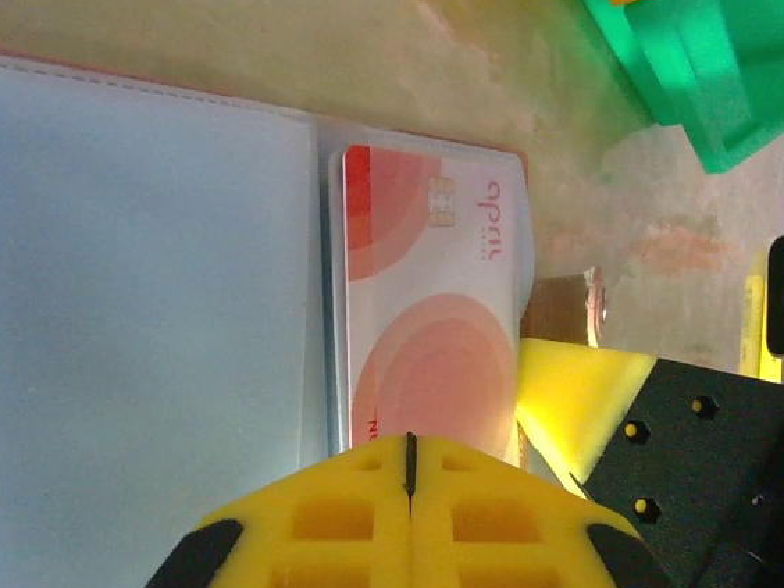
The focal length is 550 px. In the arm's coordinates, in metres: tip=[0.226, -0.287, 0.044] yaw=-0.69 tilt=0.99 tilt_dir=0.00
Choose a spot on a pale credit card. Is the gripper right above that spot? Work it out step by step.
Pale credit card: pixel (427, 305)
Going straight down, the gripper lands at: (336, 415)
Offset right in the image ≈ 0.023 m
Offset up in the image ≈ 0.022 m
Image right, in the arm's axes = (cos(yaw), sin(yaw)) = (cos(-0.69), sin(-0.69)) = (0.771, -0.637)
Image up, in the arm's axes = (-sin(yaw), cos(yaw)) = (0.637, 0.771)
Move = offset right * image right + offset up * image up = 0.023 * (0.771, -0.637) + 0.022 * (0.637, 0.771) = (0.032, 0.002) m
New position = tip + move = (0.226, -0.287) + (0.032, 0.002) = (0.258, -0.285) m
Length of the move = sqrt(0.032^2 + 0.002^2) = 0.032 m
Lined up (within 0.02 m)? 0.032 >= 0.02, so no
